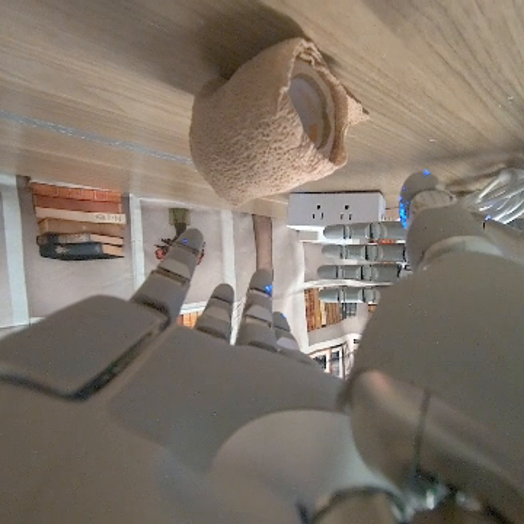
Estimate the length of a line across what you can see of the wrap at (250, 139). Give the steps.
Actual span ≈ 8.8 cm
Endpoints: (200, 171), (341, 84)
Span in the image = √((341 - 200)² + (171 - 84)²) = 166 px
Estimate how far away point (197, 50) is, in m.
0.167
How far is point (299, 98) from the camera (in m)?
0.165
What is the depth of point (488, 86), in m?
0.188
